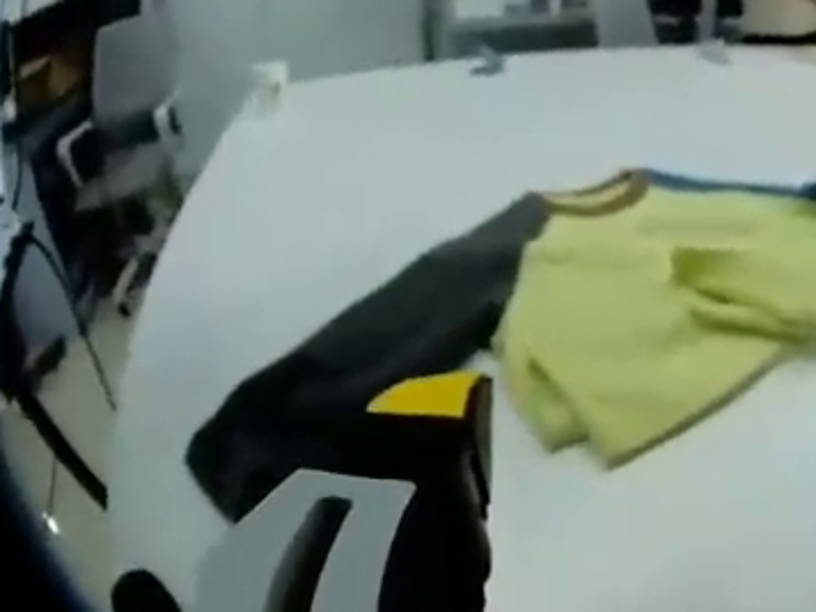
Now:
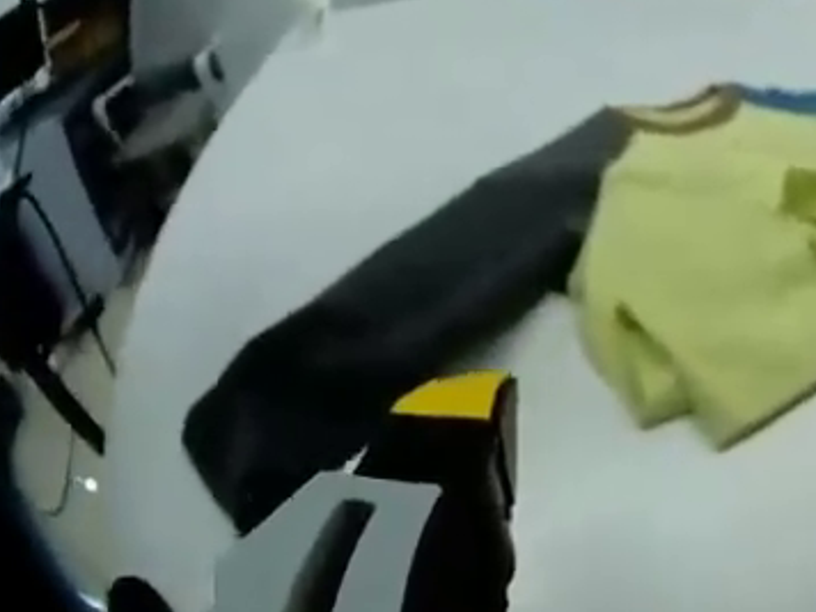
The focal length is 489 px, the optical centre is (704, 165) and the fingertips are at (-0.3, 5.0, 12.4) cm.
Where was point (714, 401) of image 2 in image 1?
[602, 433]
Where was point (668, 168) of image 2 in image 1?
[573, 247]
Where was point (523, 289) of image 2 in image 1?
[456, 347]
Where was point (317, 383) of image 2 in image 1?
[298, 416]
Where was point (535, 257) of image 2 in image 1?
[466, 321]
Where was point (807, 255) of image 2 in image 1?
[688, 319]
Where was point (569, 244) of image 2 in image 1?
[493, 310]
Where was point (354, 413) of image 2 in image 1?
[328, 443]
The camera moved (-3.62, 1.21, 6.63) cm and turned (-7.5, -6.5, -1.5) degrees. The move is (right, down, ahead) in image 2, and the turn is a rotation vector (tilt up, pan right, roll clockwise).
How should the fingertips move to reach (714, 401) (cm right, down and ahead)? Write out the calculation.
Match in image 1: (602, 433)
Lens distortion: too large to triangulate
Depth ~ 19.3 cm
Right of the camera ~ 0.4 cm
Down from the camera ~ 10.1 cm
Offset = (right, down, depth) - fingertips = (0.4, 10.1, 19.3) - (-0.3, 5.0, 12.4) = (0.7, 5.1, 6.9) cm
Between the fingers? no
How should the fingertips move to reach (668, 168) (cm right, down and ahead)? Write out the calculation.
Match in image 1: (573, 247)
Lens distortion: too large to triangulate
Depth ~ 34.8 cm
Right of the camera = (x - centre x) * depth / focal length = (668 - 704) * 34.8 / 489 = -2.6 cm
Down from the camera = (y - centre y) * depth / focal length = (168 - 165) * 34.8 / 489 = 0.2 cm
Offset = (right, down, depth) - fingertips = (-2.6, 0.2, 34.8) - (-0.3, 5.0, 12.4) = (-2.3, -4.8, 22.4) cm
Between the fingers? no
